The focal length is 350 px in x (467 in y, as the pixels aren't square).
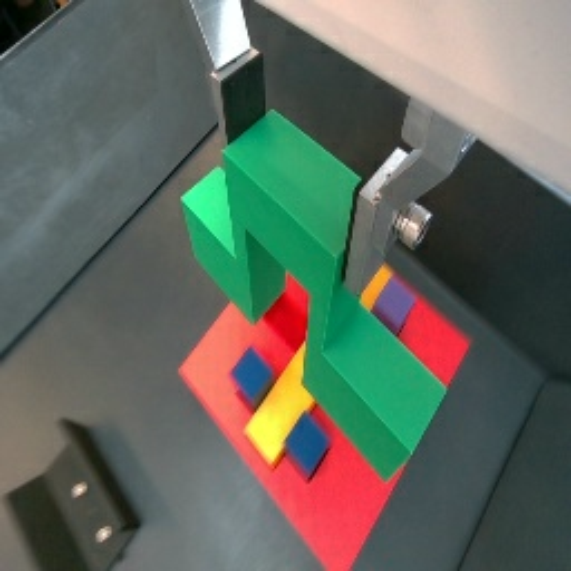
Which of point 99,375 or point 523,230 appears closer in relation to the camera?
point 523,230

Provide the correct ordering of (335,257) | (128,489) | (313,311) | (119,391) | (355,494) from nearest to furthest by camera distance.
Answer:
(335,257) < (313,311) < (355,494) < (128,489) < (119,391)

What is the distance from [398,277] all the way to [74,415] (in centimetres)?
44.1

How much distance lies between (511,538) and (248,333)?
307 mm

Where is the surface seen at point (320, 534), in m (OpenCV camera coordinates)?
(0.039, 0.178, 0.329)

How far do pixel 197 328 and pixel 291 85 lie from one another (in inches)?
11.22

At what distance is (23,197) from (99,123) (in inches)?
4.93

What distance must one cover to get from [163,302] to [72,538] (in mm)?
229

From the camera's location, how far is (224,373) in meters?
0.387

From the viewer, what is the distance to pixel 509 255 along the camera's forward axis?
368 millimetres

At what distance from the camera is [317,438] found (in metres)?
0.306

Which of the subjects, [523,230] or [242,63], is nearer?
[242,63]

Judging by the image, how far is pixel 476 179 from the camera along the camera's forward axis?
35.6 centimetres

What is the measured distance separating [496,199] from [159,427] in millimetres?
424

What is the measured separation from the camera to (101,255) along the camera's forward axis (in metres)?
0.513

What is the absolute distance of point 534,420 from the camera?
15.34 inches

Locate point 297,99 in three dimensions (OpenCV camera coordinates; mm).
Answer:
(26, -198, 492)

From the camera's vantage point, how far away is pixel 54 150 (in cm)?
47.5

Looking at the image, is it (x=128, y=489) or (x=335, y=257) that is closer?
(x=335, y=257)

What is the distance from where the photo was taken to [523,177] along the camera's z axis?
1.049 ft

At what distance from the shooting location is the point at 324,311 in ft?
0.476

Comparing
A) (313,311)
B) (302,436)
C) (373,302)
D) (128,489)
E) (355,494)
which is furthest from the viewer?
(128,489)

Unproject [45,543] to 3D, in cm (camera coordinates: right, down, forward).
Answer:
(-25.0, 20.7, 36.9)
